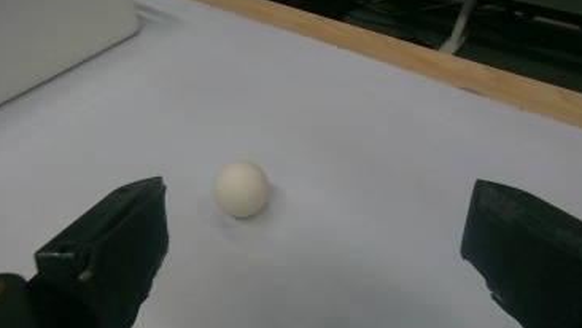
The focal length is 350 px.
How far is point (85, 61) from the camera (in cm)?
39.0
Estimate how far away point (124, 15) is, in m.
0.398
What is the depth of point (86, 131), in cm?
31.5
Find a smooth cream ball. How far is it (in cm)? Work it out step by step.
Location: (240, 182)
Endpoints: (242, 161), (242, 217)
Size in pixels = 217 - 161 = 56 px
Real size ~ 3.8 cm
Distance from the camera = focal length * real size / size in pixels = 350 * 3.8 / 56 = 23.8 cm
